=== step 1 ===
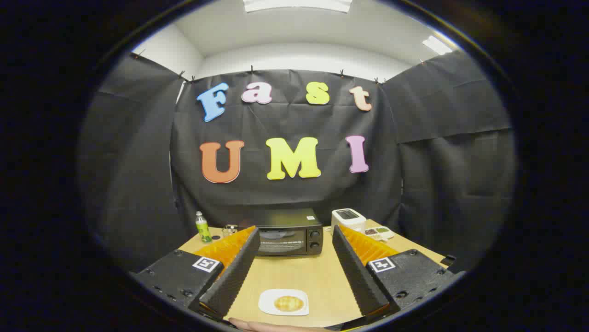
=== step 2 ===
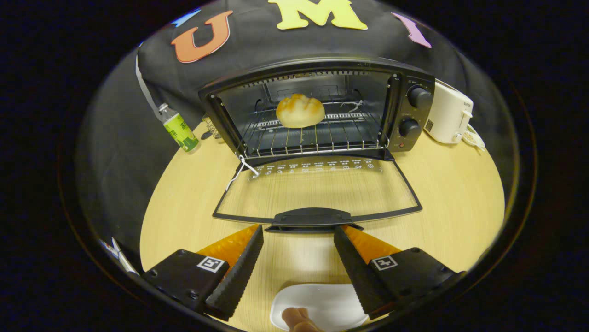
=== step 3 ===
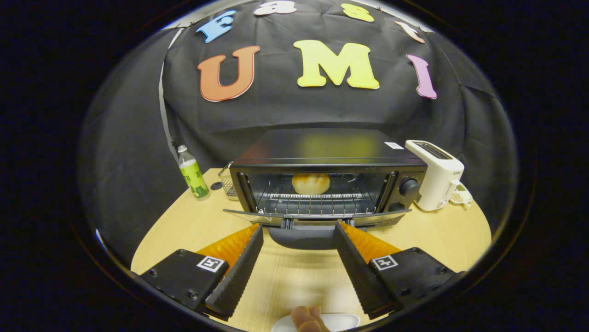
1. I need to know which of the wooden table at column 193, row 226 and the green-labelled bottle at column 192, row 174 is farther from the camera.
The green-labelled bottle
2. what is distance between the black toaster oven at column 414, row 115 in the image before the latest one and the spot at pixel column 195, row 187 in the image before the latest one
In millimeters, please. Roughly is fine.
447 millimeters
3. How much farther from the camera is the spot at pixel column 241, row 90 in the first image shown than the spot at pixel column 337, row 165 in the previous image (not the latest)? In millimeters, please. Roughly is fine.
723 millimeters
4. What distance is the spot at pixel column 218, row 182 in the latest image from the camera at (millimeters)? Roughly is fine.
510 millimeters
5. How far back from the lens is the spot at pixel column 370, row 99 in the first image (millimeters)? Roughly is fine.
1111 millimeters
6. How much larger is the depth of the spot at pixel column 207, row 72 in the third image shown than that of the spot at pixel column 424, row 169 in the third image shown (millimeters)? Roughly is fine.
265 millimeters
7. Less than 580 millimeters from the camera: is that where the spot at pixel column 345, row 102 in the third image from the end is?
No
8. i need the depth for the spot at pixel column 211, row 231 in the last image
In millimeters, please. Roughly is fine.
311 millimeters
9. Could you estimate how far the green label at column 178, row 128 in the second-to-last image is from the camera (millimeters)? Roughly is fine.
305 millimeters
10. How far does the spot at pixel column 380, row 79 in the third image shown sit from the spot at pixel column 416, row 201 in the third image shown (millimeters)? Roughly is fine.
566 millimeters
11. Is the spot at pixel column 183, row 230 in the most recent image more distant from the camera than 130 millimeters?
Yes
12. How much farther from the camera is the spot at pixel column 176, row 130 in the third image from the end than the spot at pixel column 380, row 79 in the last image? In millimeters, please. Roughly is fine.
381 millimeters
